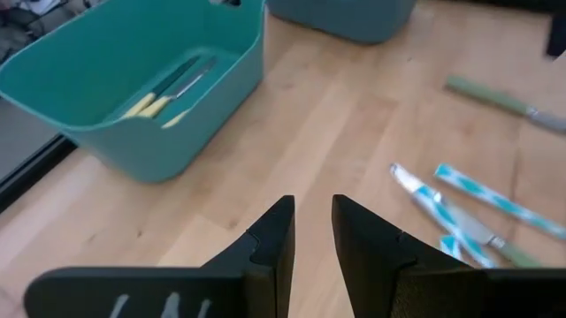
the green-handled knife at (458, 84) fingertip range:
15.1 inches
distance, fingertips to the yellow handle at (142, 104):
15.3 inches
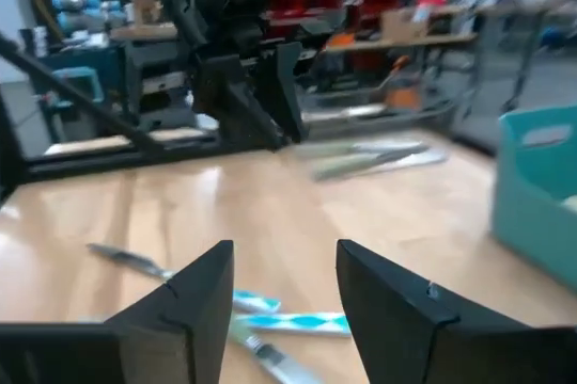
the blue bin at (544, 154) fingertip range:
15.8 inches
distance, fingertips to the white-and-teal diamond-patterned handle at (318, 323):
7.5 inches
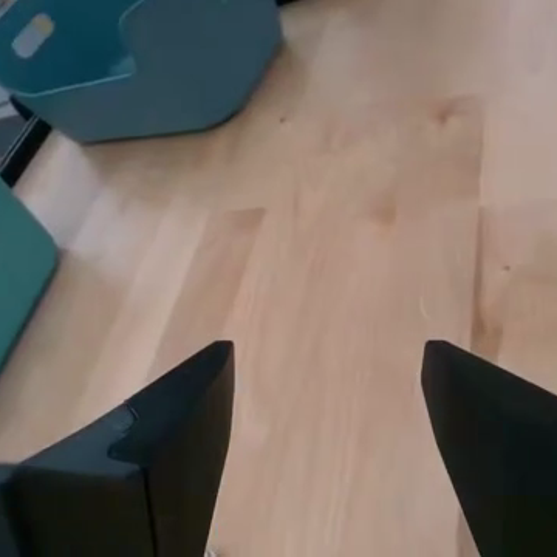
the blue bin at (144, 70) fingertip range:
13.6 inches
